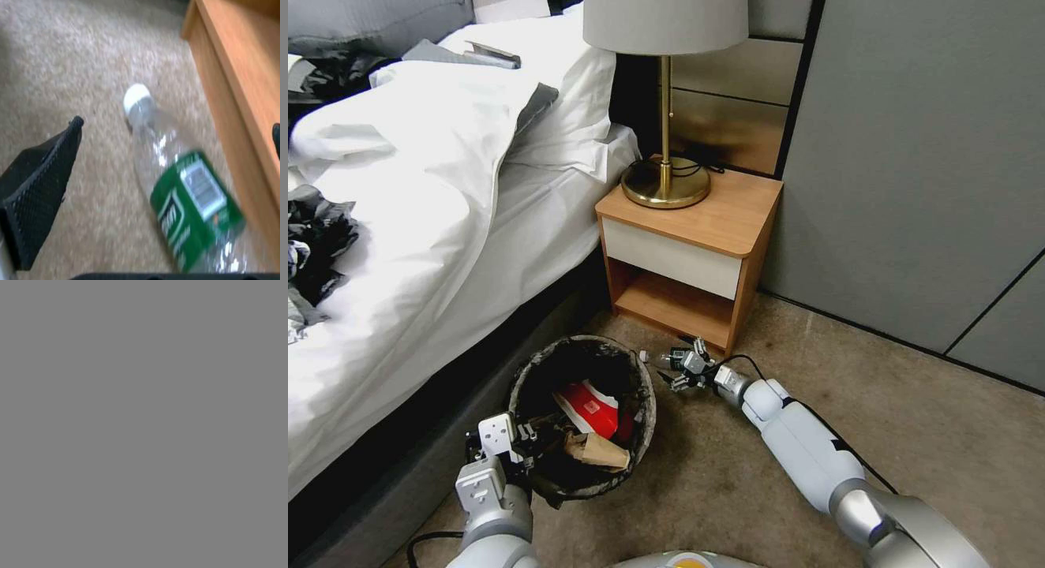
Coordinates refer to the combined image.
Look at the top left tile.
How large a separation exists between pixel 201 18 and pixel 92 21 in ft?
0.55

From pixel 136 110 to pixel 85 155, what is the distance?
0.06 metres

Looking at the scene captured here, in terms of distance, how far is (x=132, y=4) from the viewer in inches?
15.52

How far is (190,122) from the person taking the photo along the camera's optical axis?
27.9 centimetres

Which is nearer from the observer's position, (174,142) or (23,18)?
(174,142)

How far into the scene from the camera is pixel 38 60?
271 mm

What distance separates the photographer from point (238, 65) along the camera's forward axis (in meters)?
0.25

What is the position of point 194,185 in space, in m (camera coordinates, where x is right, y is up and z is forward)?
(0.040, -0.025, 0.159)

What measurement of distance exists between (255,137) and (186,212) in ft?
0.33

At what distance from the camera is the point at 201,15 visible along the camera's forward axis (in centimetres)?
33.0

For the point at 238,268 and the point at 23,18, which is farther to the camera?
the point at 23,18

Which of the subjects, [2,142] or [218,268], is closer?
[218,268]

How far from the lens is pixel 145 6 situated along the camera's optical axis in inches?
15.85

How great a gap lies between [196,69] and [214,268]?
0.834 feet

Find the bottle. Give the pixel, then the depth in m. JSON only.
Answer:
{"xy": [178, 183], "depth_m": 0.162}

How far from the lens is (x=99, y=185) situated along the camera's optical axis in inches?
8.26

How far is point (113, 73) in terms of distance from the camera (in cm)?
29.2

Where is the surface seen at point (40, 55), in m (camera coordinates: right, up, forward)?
(-0.120, 0.077, 0.276)
